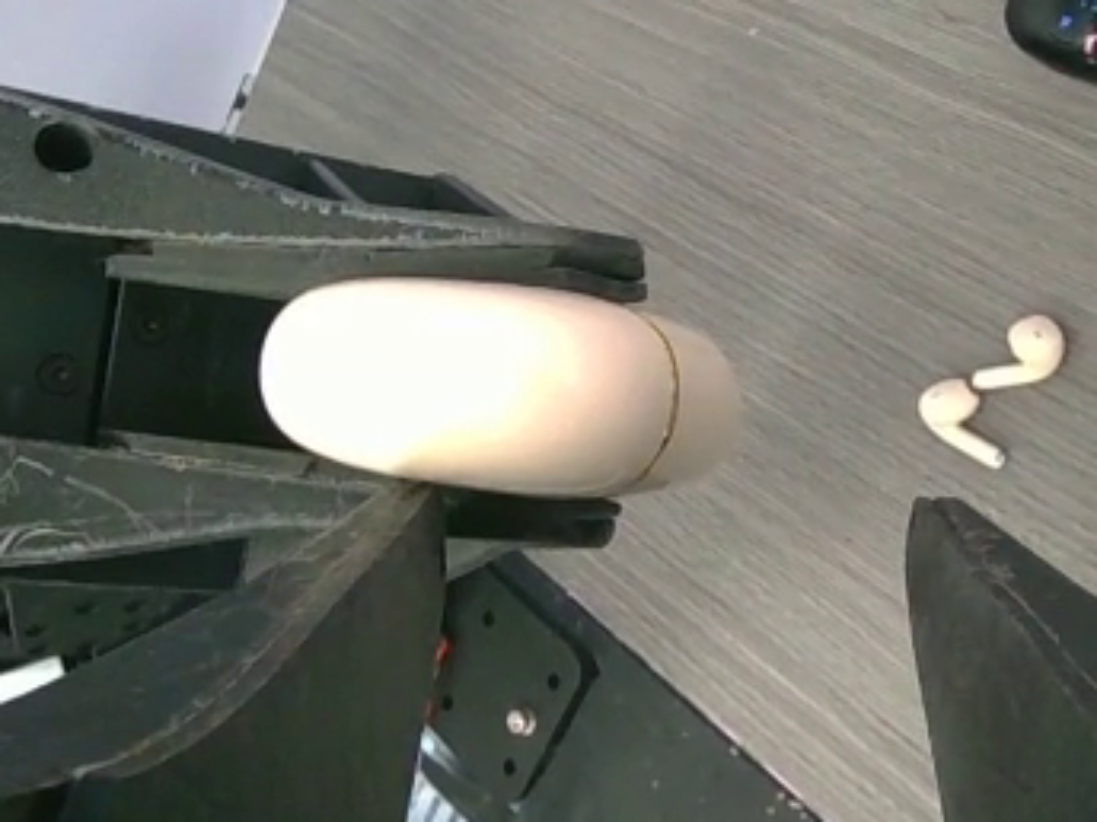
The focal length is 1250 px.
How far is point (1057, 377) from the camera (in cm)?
37.3
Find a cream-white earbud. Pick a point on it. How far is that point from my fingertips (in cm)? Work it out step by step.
Where the fingertips would meet: at (670, 528), depth: about 14.9 cm
Cream-white earbud: at (948, 403), depth: about 38.2 cm
Forward = object depth - fingertip depth = 38.2 - 14.9 = 23.3 cm
Right of the fingertips: about 8.1 cm
Down from the fingertips: about -1.0 cm
Straight-line distance = sqrt(forward^2 + right^2 + down^2) = sqrt(23.3^2 + 8.1^2 + (-1.0)^2) = 24.7 cm
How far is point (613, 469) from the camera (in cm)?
13.7
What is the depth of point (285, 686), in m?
0.093
